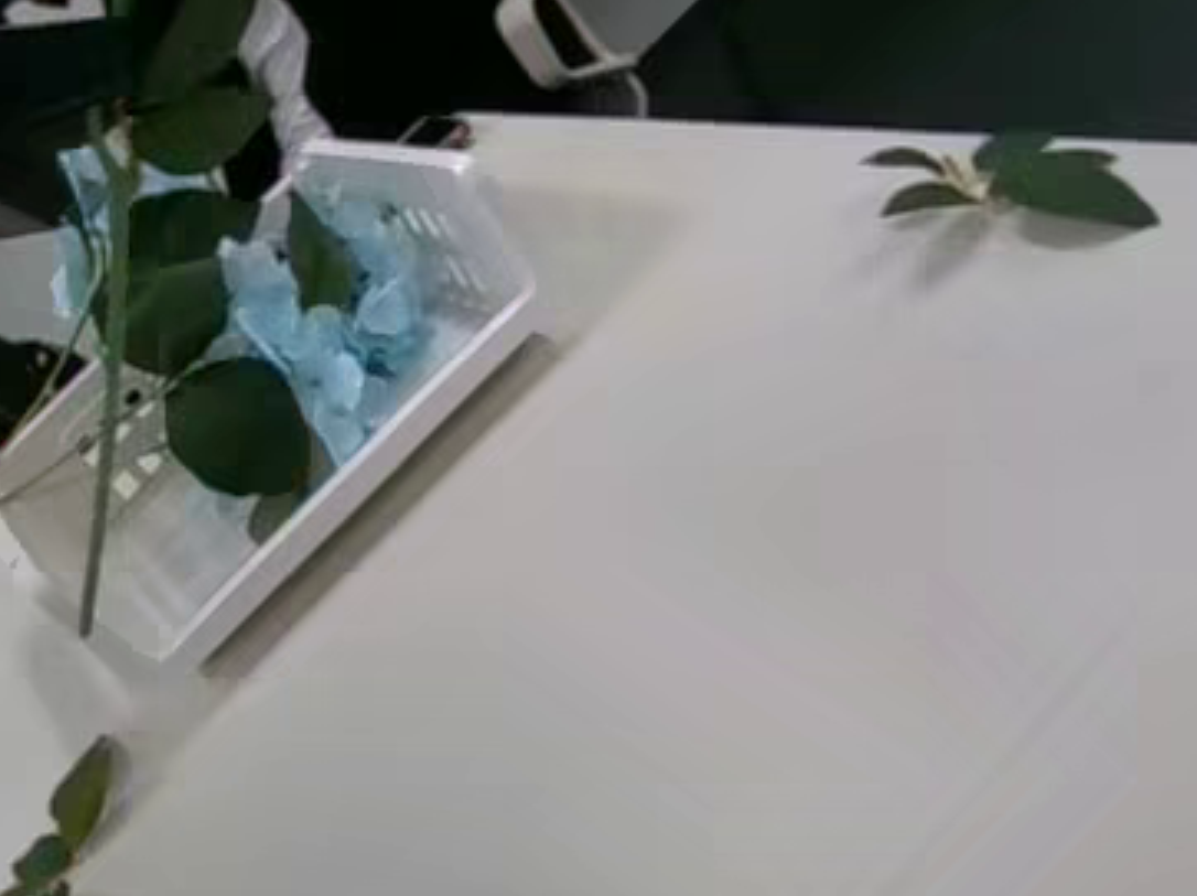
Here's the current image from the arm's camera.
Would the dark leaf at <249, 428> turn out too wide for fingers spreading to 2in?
yes
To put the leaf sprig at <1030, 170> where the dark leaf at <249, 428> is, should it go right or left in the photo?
left
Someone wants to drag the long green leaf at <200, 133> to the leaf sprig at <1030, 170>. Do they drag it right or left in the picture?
right
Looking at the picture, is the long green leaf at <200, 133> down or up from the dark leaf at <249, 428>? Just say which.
up
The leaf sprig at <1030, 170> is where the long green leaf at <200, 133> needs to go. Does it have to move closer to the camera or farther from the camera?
farther
